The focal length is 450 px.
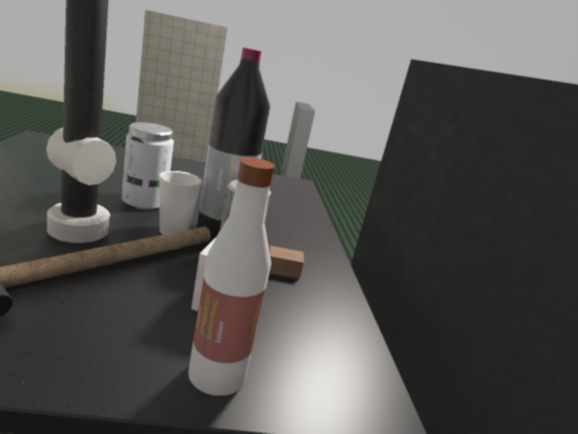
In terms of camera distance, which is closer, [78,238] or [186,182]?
[78,238]

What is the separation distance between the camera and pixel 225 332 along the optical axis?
41.1 cm

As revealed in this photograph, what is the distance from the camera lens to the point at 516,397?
586mm

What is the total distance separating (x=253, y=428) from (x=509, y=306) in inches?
16.00

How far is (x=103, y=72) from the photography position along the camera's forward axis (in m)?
0.60

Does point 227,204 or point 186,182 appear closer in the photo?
point 227,204

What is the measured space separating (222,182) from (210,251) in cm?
31.8

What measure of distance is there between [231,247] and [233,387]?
15.2 cm

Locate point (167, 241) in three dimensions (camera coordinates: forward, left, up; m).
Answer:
(0.670, 0.185, -0.037)

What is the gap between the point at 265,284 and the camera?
41.7 cm

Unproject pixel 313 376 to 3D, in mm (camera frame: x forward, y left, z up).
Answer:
(494, -26, -176)

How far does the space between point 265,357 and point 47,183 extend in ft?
1.90

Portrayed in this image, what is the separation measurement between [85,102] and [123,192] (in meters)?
0.25

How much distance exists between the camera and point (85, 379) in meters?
0.42

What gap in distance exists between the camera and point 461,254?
0.77 meters

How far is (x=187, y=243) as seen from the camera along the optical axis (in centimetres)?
69.9

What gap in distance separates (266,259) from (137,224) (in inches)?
16.48

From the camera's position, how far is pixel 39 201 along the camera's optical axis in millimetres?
752

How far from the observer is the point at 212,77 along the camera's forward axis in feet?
7.28

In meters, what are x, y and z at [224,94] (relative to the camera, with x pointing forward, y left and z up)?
(0.675, 0.098, 0.186)
